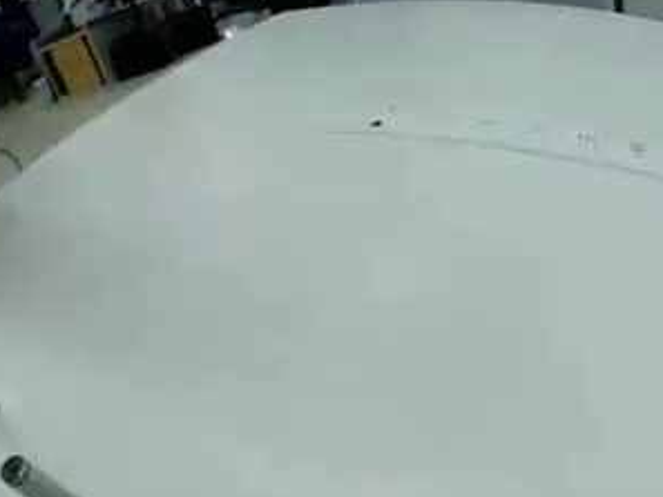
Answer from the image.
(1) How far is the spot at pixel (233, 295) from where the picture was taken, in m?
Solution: 0.26 meters.
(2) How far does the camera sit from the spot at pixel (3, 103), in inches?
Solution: 169 inches.
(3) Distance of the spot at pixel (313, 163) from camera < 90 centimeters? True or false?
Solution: True.
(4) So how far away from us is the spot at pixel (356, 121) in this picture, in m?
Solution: 0.42 meters.
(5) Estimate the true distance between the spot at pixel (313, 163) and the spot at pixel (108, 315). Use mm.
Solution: 193 millimeters.
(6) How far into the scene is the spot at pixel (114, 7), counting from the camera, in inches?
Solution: 170 inches.
